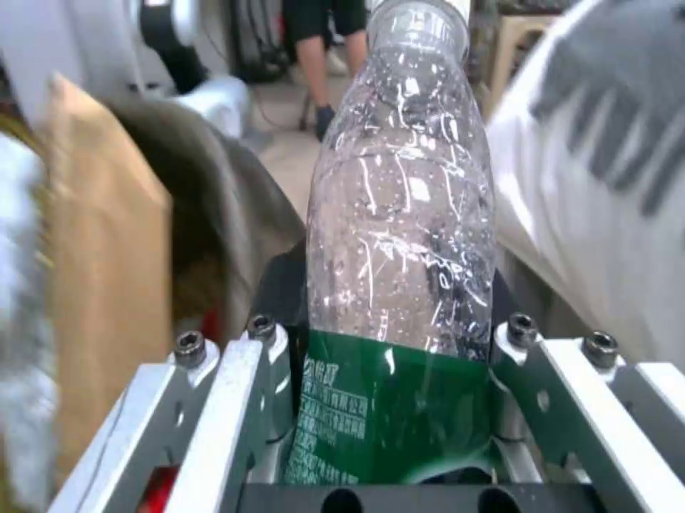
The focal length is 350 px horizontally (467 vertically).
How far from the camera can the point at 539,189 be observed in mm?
586

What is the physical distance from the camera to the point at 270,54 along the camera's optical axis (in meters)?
2.958

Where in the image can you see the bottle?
(400,214)

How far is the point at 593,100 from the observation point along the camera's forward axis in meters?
0.470

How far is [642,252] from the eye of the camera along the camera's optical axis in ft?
1.236

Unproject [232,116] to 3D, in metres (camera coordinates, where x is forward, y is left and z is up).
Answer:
(1.728, 0.555, 0.517)

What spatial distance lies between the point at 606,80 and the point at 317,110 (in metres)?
1.509

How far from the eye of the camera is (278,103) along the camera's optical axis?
2.432m

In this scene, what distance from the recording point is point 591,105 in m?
0.474

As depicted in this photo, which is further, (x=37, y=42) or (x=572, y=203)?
(x=37, y=42)

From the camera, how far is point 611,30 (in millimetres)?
471

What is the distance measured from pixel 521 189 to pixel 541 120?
99 mm

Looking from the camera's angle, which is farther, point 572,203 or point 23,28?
point 23,28

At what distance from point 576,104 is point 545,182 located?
0.099 meters

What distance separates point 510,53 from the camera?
5.911 ft

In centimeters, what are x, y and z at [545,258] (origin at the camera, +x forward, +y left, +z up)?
(57.2, -33.1, -0.4)

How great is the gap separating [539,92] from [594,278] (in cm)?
27.2
